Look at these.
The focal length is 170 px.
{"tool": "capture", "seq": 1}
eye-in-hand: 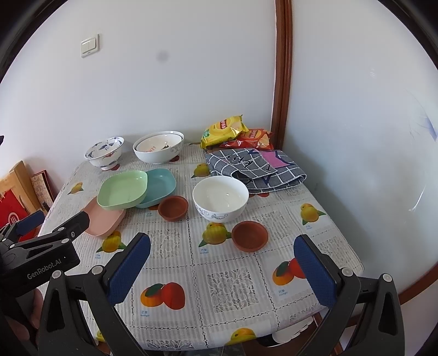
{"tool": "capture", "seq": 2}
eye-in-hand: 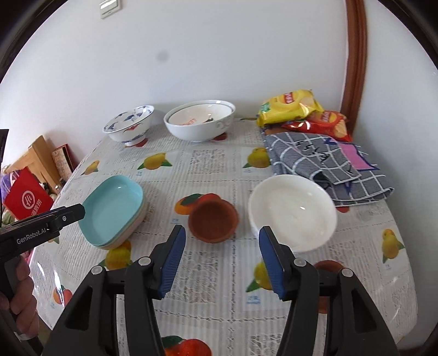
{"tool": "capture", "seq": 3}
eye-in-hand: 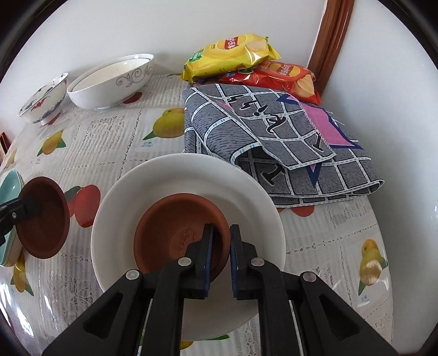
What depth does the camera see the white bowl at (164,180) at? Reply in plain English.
122 millimetres, roughly.
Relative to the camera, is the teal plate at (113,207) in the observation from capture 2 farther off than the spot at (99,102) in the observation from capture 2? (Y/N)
N
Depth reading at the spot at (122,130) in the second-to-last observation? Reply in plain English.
Its depth is about 383 millimetres.
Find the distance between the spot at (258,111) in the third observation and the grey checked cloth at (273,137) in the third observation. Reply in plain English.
46 millimetres or so.
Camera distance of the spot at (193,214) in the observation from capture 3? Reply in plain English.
The spot at (193,214) in the observation from capture 3 sits about 122 millimetres away.
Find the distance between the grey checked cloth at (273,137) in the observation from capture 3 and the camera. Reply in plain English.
Approximately 184 millimetres.
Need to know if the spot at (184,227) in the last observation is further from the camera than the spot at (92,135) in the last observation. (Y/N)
N
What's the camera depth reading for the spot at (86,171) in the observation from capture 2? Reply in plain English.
The camera is 398 millimetres from the spot at (86,171) in the observation from capture 2.
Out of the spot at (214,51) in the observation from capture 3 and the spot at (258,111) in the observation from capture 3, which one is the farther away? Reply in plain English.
The spot at (214,51) in the observation from capture 3.
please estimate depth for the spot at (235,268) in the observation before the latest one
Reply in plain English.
210 millimetres from the camera.
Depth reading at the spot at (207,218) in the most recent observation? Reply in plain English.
Somewhere near 118 millimetres.
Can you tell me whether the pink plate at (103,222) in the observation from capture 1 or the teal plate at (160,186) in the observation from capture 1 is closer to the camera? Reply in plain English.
the pink plate
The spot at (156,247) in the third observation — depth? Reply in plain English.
About 114 millimetres from the camera.
